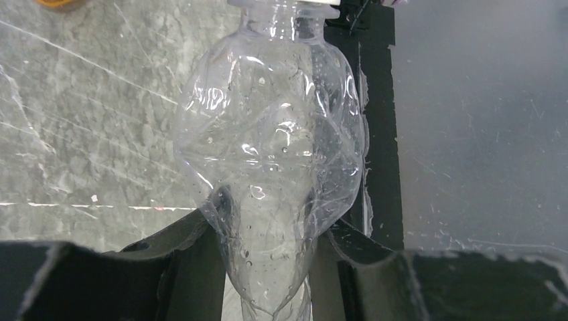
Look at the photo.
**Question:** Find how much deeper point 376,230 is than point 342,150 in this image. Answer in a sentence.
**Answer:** The additional distance from the camera to point 376,230, beyond point 342,150, is 0.290 metres.

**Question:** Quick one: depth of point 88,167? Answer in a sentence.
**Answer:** In this image, the depth of point 88,167 is roughly 0.323 metres.

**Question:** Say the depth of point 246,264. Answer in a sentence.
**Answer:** The distance from the camera to point 246,264 is 0.086 metres.

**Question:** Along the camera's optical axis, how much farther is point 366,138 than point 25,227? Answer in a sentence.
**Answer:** Subtracting the depth of point 25,227 from that of point 366,138 gives 0.095 metres.

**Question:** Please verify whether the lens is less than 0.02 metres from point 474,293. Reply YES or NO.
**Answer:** NO

